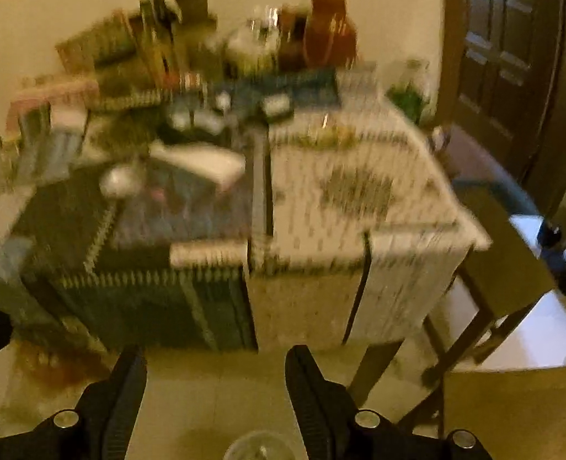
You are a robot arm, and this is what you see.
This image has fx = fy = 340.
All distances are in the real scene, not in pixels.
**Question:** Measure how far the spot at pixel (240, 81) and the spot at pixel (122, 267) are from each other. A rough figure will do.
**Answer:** My estimate is 18 inches.

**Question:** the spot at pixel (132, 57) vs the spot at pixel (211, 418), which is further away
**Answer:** The farther one is the spot at pixel (211, 418).

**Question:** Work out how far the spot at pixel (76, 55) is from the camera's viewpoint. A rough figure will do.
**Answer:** Around 31 inches.

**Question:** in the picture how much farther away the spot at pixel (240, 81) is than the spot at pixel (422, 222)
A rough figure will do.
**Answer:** Roughly 10 inches farther from the camera.

